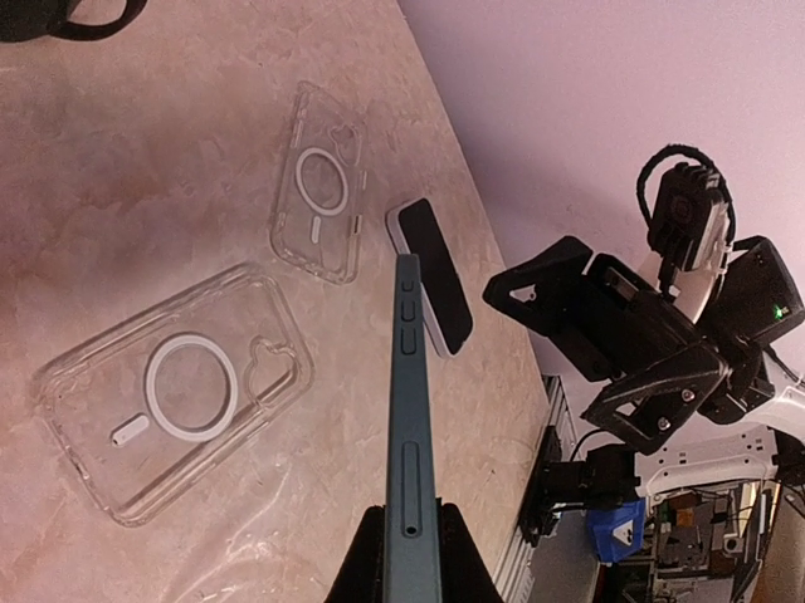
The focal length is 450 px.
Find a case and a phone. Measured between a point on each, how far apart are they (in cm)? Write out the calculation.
Case: pixel (132, 465), depth ≈ 17.2 cm
Phone: pixel (411, 225), depth ≈ 40.1 cm
Difference in the image plane ≈ 19.8 cm
Depth difference = 40.1 − 17.2 = 22.9 cm
Straight-line distance = √(difference in the image plane² + depth difference²) = √(19.8² + 22.9²) = 30.3 cm
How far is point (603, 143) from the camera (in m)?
0.558
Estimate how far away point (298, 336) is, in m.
0.279
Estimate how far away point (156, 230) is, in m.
0.206
